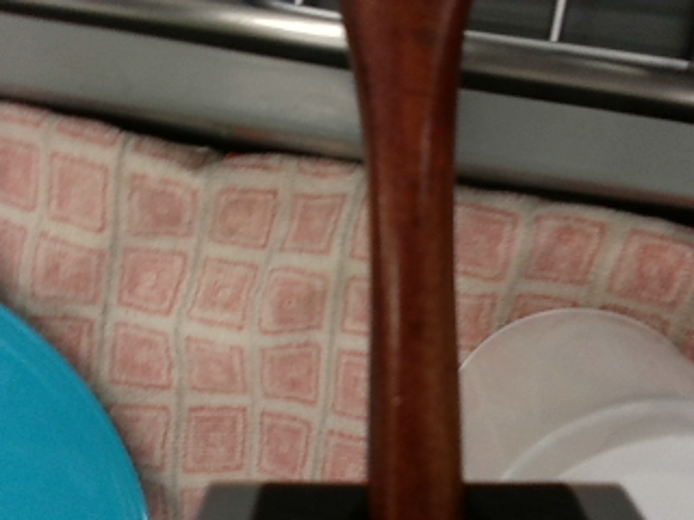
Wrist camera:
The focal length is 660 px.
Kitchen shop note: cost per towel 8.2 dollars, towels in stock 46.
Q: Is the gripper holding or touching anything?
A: It appears to be holding a reddish-brown wooden handle between its dark fingers.
Q: how far away is the reddish-brown wooden spoon at (410, 261) from the checked cloth at (217, 282)
(Unit: cm)
A: ~11.1 cm.
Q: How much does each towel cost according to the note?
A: Each towel costs 8.2 dollars.
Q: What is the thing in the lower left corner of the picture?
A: A blue round-edged object
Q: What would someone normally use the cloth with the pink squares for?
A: A cloth like that is normally used for drying dishes or wiping up.
